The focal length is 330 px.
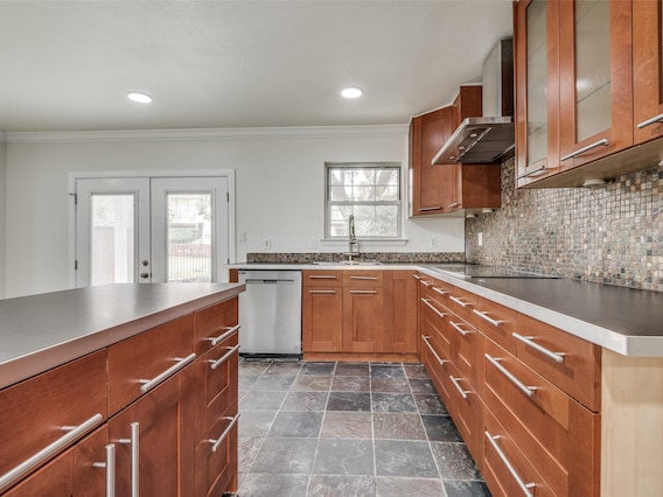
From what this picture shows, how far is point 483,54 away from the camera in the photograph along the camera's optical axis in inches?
87.2

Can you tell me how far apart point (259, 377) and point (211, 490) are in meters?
1.60

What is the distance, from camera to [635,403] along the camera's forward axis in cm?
68

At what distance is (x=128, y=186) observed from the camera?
3.94m

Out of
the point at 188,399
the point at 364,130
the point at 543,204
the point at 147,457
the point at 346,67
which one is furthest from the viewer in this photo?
the point at 364,130

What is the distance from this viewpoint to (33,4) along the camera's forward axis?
1877 millimetres

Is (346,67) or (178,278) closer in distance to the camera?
(346,67)

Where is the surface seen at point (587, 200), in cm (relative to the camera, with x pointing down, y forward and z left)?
(-25, 162, -131)

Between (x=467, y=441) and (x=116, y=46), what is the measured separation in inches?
127

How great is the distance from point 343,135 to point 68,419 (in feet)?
11.6

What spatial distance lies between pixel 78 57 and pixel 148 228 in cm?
189

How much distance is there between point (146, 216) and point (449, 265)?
3.42 metres

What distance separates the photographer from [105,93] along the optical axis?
2948mm

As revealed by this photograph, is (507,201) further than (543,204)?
Yes

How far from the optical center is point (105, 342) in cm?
73

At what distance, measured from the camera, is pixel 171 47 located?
2.23m

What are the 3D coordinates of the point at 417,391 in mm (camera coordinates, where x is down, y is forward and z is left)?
(1084, 2452, -655)

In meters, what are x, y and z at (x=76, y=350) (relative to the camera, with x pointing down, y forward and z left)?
(0.20, 0.65, 0.49)

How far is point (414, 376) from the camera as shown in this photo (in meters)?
2.74

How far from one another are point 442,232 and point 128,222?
3651mm

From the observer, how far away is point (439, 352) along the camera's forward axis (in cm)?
222

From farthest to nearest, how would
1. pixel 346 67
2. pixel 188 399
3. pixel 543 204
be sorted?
1. pixel 346 67
2. pixel 543 204
3. pixel 188 399

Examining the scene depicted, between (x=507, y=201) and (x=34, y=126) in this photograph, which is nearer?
(x=507, y=201)
